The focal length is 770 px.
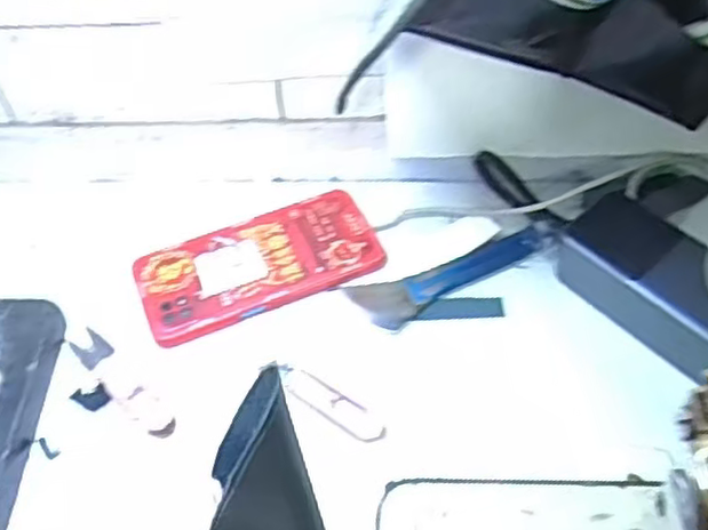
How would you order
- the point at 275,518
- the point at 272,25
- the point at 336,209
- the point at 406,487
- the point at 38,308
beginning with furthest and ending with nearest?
the point at 272,25 → the point at 336,209 → the point at 38,308 → the point at 406,487 → the point at 275,518

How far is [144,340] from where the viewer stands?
19.40 inches

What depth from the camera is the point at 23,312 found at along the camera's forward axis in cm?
47.6

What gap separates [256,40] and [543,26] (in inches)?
9.35

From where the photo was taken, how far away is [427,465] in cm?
43.1

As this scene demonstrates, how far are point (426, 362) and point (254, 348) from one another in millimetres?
106

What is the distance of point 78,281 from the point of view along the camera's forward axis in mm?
529

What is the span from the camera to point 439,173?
57.9cm

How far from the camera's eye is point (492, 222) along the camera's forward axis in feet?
1.77

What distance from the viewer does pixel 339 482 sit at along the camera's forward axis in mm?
426

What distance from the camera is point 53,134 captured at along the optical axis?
1.864 feet

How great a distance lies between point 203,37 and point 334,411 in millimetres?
323

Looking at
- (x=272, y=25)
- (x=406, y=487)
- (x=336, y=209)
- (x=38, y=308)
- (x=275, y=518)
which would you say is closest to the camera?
(x=275, y=518)

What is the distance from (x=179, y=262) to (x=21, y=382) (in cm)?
12.5

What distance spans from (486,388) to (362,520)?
106mm

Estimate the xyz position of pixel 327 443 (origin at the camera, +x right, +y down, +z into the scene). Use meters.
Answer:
(-0.015, 0.102, 0.441)

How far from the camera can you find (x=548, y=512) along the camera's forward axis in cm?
40.8

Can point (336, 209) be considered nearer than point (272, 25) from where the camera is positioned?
Yes

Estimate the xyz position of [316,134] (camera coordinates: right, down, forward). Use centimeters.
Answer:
(-2.7, -9.4, 55.3)

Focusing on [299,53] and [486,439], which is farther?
[299,53]

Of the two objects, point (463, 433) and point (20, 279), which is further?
point (20, 279)

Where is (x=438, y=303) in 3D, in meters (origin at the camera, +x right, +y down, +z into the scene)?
(0.055, 0.025, 0.500)

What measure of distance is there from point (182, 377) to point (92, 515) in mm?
92
